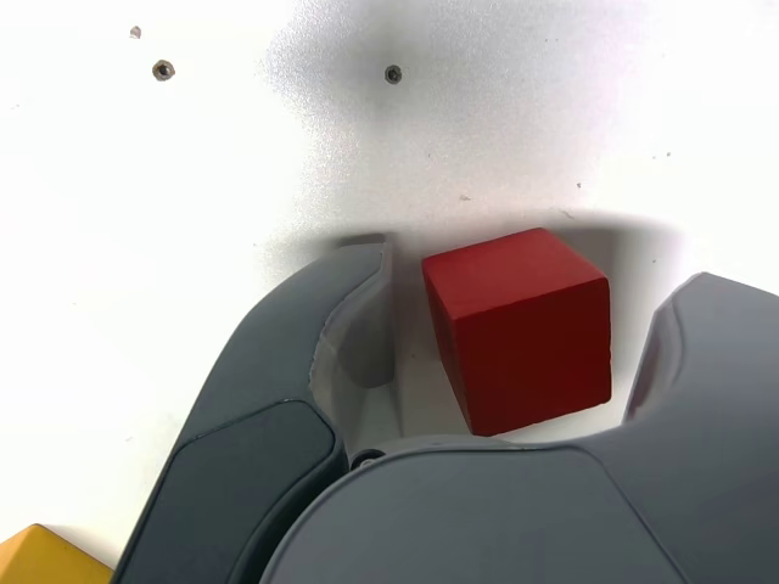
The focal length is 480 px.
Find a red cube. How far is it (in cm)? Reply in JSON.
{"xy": [517, 326], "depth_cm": 11.8}
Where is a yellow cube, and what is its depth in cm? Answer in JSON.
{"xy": [43, 554], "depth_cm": 16.7}
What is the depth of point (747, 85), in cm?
14.0
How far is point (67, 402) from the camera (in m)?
0.15
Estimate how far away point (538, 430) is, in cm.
18.7
